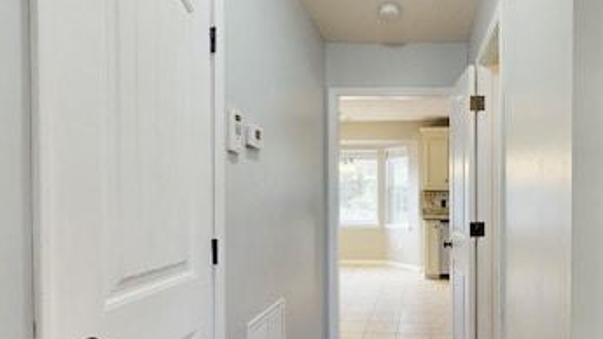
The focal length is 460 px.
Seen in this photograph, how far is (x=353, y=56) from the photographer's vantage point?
3.64m

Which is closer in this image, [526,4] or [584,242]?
[584,242]

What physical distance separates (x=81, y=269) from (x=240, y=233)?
2.84 feet

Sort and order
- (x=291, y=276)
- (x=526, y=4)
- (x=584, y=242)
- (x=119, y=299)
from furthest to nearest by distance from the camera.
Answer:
(x=291, y=276), (x=526, y=4), (x=119, y=299), (x=584, y=242)

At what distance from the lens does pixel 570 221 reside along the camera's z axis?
3.07ft

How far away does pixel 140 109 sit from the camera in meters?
1.35

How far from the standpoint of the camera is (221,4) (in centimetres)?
181

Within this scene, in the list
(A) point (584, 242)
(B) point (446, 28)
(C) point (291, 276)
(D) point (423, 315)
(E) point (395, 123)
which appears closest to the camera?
(A) point (584, 242)

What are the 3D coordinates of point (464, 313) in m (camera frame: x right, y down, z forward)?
(1.01, 0.90, 2.66)

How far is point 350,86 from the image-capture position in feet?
11.9

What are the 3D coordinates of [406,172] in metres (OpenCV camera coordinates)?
(1.79, 0.05, 7.50)

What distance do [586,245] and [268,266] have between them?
1586mm

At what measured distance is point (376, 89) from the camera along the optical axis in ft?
11.7

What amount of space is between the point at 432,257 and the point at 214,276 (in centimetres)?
547

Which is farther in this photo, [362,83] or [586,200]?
[362,83]

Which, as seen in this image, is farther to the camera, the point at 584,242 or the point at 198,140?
the point at 198,140

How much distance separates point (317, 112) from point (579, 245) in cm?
261

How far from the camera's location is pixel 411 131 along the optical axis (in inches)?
287

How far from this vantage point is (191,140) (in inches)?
62.5

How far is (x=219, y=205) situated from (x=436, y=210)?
5536 millimetres

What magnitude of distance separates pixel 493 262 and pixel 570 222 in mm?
1654

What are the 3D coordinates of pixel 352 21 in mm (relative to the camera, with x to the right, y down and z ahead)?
(376, -1008, 3219)

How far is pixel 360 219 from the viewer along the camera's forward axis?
8200 mm
